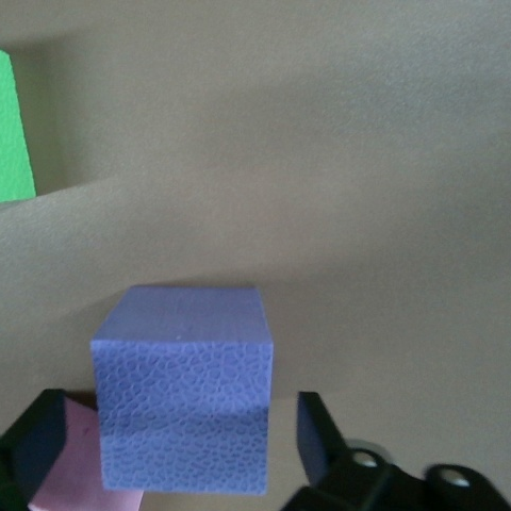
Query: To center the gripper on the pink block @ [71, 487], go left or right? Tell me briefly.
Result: To bring the tool in line with the pink block @ [71, 487], nudge it left.
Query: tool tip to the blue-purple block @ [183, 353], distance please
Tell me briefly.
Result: From the end effector fingertips to the blue-purple block @ [183, 353] it is 1.7 in.
